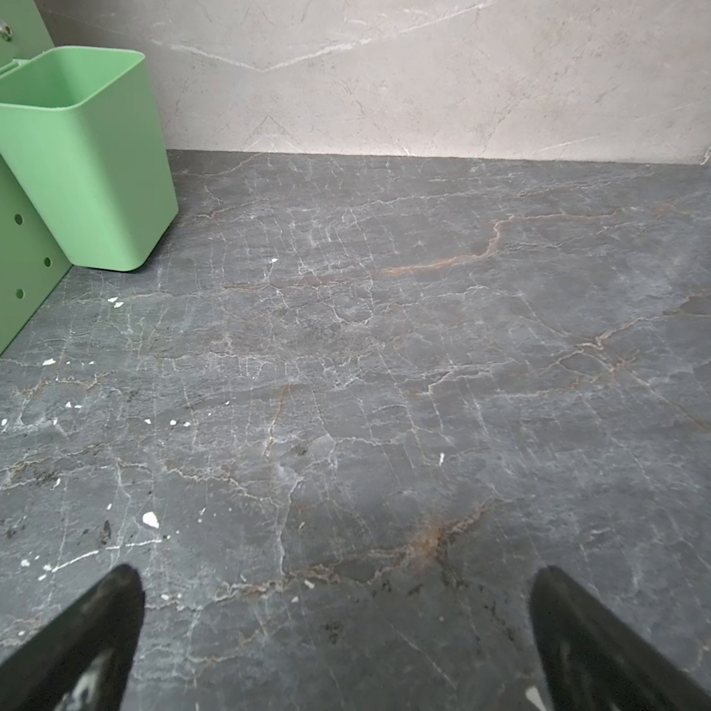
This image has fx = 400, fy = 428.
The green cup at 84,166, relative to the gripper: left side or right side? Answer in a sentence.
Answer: From the hand's current position, the green cup at 84,166 is to the left.
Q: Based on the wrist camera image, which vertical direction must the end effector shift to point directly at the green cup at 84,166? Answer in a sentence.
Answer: In the camera picture, the vertical way to aim at the green cup at 84,166 is up.
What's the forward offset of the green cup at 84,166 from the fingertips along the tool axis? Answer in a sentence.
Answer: The along-axis distance from the fingertips to the green cup at 84,166 works out to 0.171 metres.
